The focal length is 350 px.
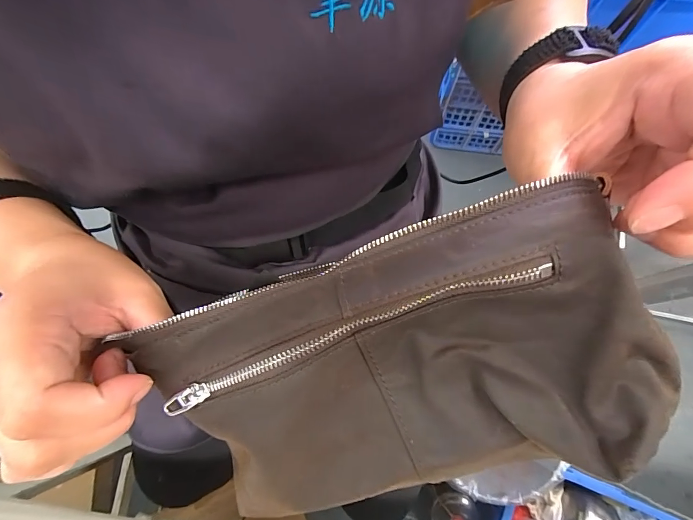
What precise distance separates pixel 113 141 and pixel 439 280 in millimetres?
163

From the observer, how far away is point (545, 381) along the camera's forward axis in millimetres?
140

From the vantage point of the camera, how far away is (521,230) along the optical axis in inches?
5.19

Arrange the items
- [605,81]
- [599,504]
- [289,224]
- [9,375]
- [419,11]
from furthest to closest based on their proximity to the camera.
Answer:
[599,504]
[289,224]
[419,11]
[605,81]
[9,375]

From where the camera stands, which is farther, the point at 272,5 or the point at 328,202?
the point at 328,202

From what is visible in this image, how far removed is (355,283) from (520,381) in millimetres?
78

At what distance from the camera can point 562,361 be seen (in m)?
0.138

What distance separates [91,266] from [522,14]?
29.8 cm

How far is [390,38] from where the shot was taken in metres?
0.172

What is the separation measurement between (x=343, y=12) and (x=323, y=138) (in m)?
0.058

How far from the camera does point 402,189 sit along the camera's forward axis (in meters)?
0.361

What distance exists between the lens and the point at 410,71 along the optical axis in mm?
190

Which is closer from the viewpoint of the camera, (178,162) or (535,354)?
(535,354)

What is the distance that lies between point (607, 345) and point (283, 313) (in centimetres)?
12.2

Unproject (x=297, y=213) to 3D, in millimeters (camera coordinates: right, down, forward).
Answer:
(-37, -35, 270)

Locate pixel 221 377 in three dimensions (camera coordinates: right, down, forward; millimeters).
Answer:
(-52, 49, 144)

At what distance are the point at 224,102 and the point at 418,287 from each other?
0.403ft

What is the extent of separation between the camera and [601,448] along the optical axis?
5.04 inches

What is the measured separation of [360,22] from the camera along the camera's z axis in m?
0.161

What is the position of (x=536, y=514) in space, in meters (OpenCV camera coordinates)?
(0.449, 0.606, 0.814)

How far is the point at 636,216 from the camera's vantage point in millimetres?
114

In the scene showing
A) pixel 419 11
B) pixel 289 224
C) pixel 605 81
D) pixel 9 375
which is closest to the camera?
pixel 9 375
